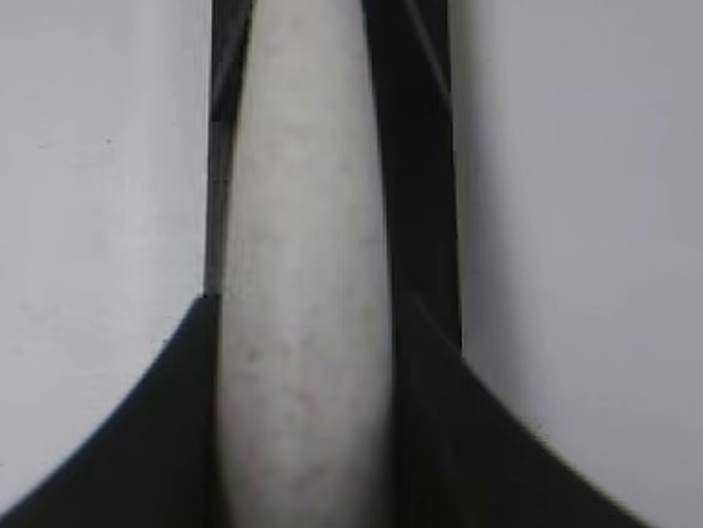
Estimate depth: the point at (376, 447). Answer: 3.6 in from the camera.
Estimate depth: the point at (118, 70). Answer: 11.3 in from the camera.
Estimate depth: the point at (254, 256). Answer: 3.8 in from the camera.
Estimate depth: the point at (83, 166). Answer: 11.1 in from the camera.
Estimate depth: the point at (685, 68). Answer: 11.4 in from the camera.
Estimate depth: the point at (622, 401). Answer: 10.8 in from the camera.
